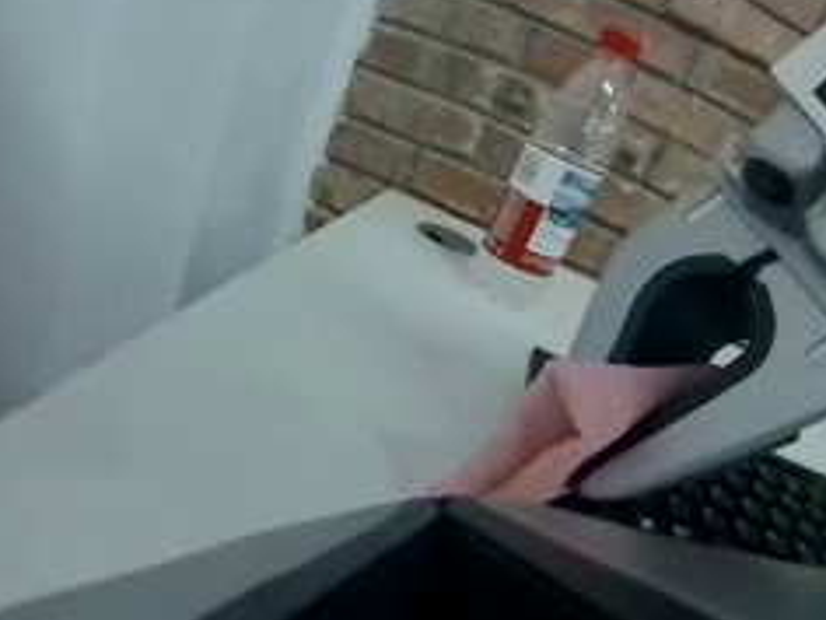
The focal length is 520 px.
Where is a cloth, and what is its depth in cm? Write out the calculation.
Pixel: (579, 408)
Edges: (535, 383), (593, 458)
Size in pixels = √((593 - 535)² + (458 - 383)²) = 95 px
Actual size ≈ 2.8 cm
Distance from the camera = focal length × actual size / size in pixels = 520 × 2.8 / 95 = 15.3 cm
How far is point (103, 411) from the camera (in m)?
0.17
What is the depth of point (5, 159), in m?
0.28
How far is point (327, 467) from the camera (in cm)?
19.3
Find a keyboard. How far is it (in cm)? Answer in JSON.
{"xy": [775, 509], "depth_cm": 22.6}
